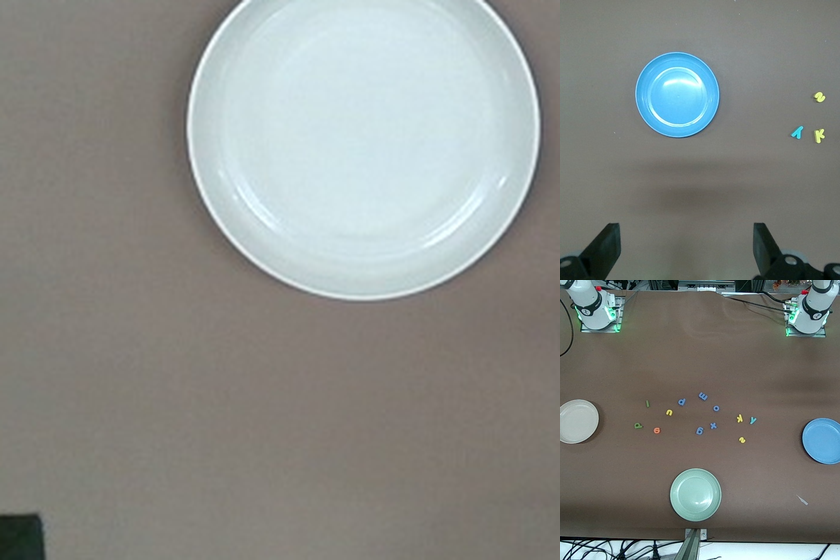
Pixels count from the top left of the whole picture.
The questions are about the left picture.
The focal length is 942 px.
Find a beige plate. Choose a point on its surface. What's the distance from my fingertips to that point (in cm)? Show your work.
Where the fingertips would meet: pixel (330, 541), depth ≈ 16.4 cm
Beige plate: pixel (365, 127), depth ≈ 55.2 cm
Ahead = object depth - fingertip depth = 55.2 - 16.4 = 38.8 cm
Right of the fingertips ≈ -0.5 cm
Down from the fingertips ≈ -10.2 cm
Total distance = √(ahead² + right² + down²) = √(38.8² + (-0.5)² + (-10.2)²) = 40.1 cm
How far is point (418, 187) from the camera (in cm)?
56.2
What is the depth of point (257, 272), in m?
0.576
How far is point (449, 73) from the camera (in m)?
0.544
